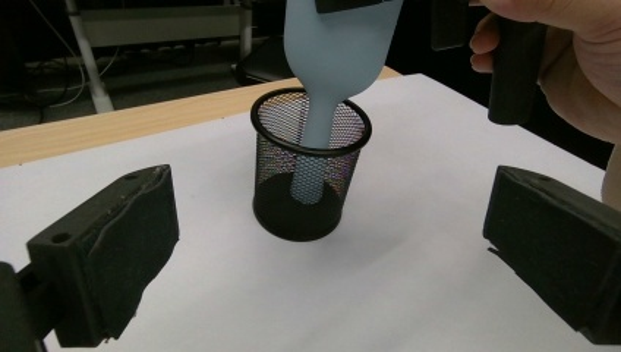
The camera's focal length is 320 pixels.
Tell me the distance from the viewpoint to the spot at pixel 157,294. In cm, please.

22.2cm

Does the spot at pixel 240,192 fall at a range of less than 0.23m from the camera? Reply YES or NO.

NO

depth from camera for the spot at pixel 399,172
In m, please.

0.362m

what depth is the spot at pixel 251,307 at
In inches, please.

8.9in

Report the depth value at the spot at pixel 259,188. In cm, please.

25.9cm

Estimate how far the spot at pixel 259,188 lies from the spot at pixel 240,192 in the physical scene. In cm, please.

5.4cm

